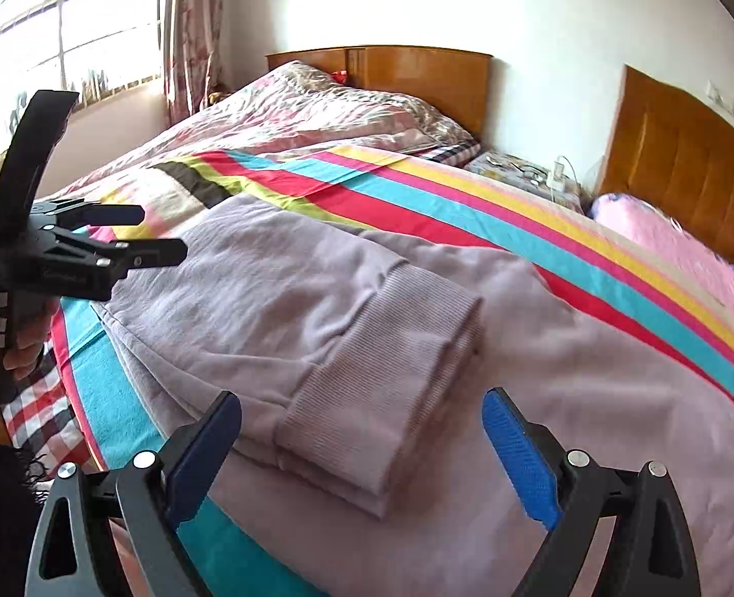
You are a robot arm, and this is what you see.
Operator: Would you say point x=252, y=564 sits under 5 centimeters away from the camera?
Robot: no
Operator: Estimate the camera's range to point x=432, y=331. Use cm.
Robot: 19.3 centimeters
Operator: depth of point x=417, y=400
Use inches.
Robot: 6.6 inches
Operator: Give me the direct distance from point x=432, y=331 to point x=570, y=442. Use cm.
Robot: 11.8 centimeters
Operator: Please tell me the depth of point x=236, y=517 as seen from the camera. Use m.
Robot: 0.128 meters
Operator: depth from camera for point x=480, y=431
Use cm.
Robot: 16.6 centimeters
